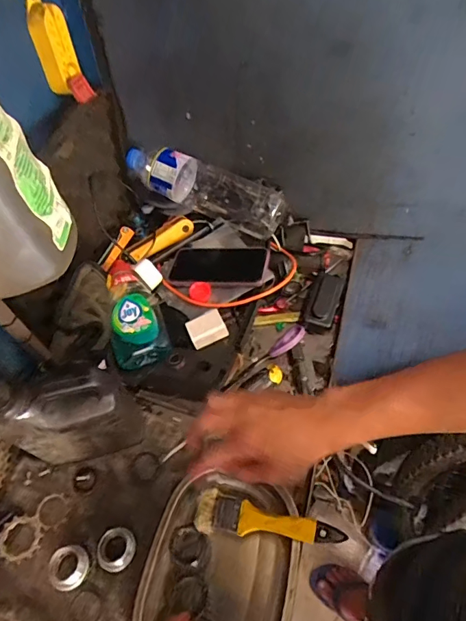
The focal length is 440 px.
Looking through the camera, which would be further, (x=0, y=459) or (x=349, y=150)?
(x=349, y=150)

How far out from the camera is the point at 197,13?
598 millimetres

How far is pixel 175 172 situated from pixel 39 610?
1.927ft

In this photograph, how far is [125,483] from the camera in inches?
22.17

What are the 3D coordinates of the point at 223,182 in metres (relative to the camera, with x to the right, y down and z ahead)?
(-0.015, -0.208, 0.696)

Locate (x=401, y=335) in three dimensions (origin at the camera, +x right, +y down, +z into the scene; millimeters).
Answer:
(370, 54, 976)

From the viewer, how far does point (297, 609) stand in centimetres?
113.9

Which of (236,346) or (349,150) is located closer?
(236,346)

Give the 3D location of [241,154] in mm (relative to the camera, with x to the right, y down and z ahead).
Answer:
(14, -264, 725)

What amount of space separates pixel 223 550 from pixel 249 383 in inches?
8.01

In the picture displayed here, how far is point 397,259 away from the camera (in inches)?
31.96

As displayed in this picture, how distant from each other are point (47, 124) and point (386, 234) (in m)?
0.574

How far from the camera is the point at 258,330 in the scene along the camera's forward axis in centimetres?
70.2

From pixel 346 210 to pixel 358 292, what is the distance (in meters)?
0.203

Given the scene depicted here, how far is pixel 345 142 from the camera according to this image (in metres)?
0.694

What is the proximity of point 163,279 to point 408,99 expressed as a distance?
43.8 centimetres

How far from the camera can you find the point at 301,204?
2.575 feet

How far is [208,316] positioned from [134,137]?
376 mm

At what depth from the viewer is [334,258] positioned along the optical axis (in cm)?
76.1

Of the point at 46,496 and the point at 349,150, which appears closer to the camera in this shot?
the point at 46,496

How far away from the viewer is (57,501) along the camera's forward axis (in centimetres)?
55.0

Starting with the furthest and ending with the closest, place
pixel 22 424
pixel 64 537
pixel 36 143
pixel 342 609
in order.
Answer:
pixel 342 609 > pixel 36 143 > pixel 64 537 > pixel 22 424

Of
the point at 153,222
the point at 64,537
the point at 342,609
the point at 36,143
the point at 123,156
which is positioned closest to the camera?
the point at 64,537
